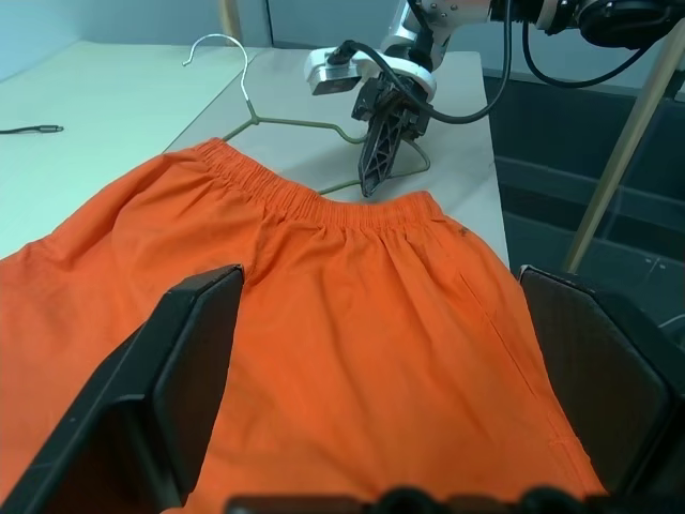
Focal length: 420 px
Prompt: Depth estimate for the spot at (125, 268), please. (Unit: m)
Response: Estimated at 0.332 m.

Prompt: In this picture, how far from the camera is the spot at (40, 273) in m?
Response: 0.318 m.

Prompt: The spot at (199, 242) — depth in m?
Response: It's roughly 0.341 m from the lens.

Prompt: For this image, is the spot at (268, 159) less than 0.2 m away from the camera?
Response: no

